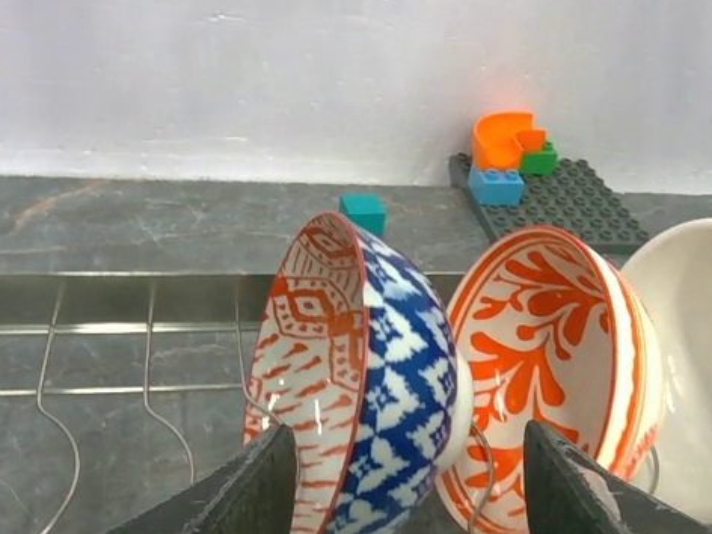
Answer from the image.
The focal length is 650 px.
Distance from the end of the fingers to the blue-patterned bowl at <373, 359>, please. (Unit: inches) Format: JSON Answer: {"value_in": 1.0}
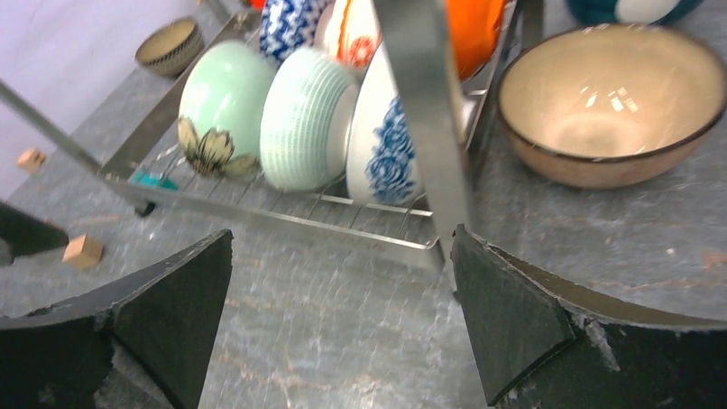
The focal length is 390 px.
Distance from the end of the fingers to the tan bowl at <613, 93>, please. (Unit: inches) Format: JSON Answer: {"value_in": 10.2}
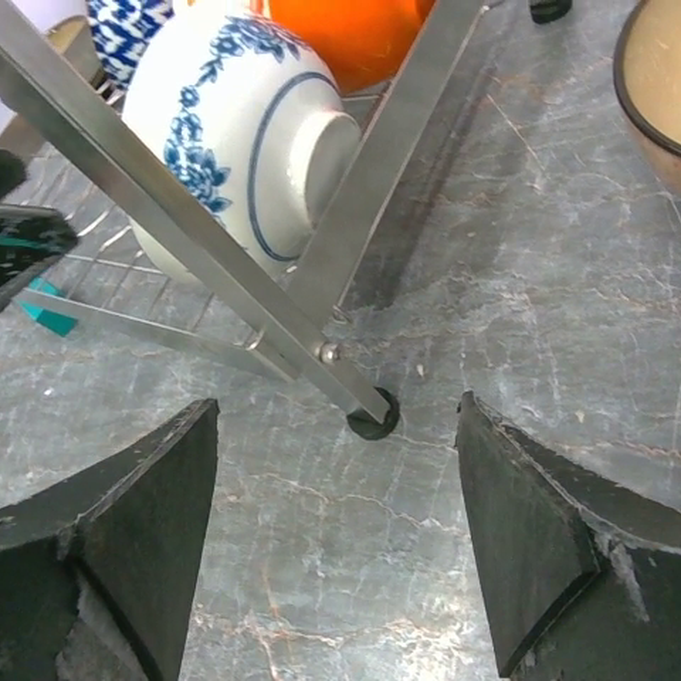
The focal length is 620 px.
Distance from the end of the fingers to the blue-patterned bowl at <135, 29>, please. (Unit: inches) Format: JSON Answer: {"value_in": 11.9}
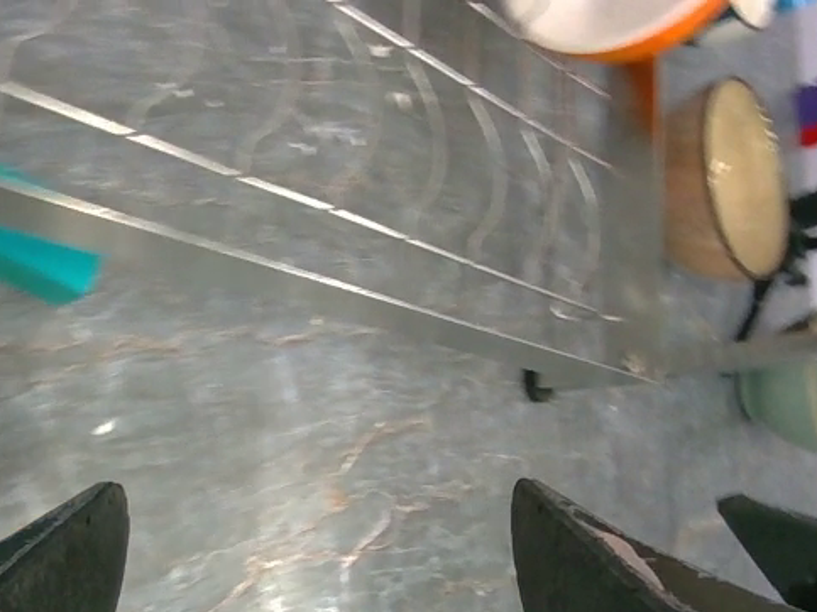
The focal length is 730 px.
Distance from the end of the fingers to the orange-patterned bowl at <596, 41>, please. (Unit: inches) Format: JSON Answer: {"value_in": 11.1}
